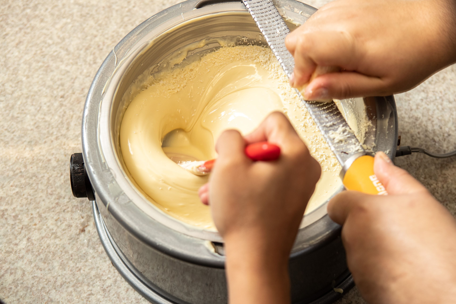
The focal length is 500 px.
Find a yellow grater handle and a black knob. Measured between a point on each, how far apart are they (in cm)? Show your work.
Yellow grater handle: pixel (363, 177), depth ≈ 39.6 cm
Black knob: pixel (80, 178), depth ≈ 49.2 cm
Difference across the image ≈ 25.4 cm
Depth difference = 49.2 - 39.6 = 9.6 cm
Total distance = √(difference across the image² + depth difference²) = √(25.4² + 9.6²) = 27.2 cm
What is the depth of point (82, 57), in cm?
71.1
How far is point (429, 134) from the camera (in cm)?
64.7
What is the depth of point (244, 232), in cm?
34.2
